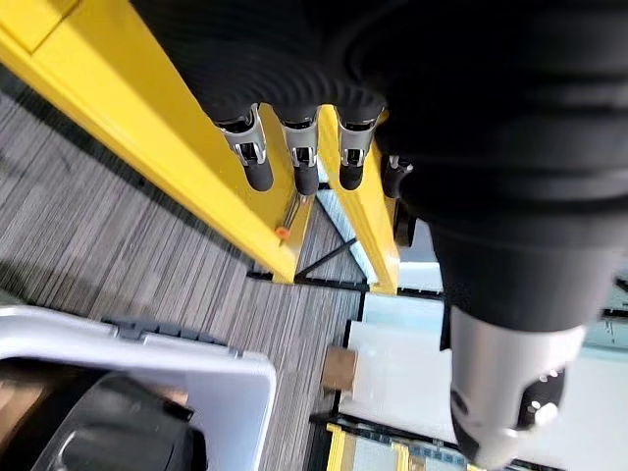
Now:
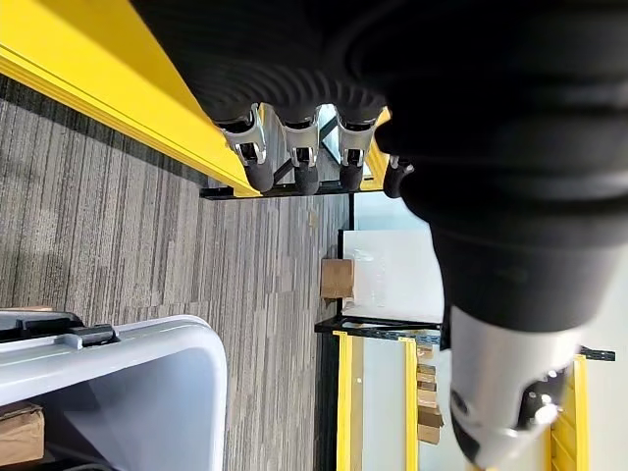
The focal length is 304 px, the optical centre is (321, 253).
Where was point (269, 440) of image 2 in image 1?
out of view
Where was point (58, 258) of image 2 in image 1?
[148, 308]
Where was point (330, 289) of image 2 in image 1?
[331, 378]
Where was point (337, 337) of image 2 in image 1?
[329, 432]
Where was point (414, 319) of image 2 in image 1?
[410, 428]
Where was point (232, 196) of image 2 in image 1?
[268, 280]
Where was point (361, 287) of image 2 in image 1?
[361, 383]
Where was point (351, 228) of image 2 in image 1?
[359, 319]
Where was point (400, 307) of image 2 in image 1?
[396, 410]
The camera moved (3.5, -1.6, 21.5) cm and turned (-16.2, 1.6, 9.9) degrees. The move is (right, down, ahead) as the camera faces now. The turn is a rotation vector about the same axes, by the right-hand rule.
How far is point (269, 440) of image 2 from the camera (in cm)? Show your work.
Match in image 1: out of view, so can't triangulate
Depth by eye: about 121.4 cm
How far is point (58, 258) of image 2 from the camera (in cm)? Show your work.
Match in image 1: (148, 308)
Lens distortion: small
Without the rotation = (148, 308) rotated by (16.2, -1.6, -9.9) degrees = (146, 251)
Shift in x = 146 - 58 = 88 px
Pixels from centre = 146 - 321 = -175 px
Depth = (focal length * move right - pixels from centre * move ahead) / shift = (304 * 3.5 - (-175) * 21.5) / 88 = (1064 - (-3762.5)) / 88 = 4826.5 / 88 = 54.8 cm
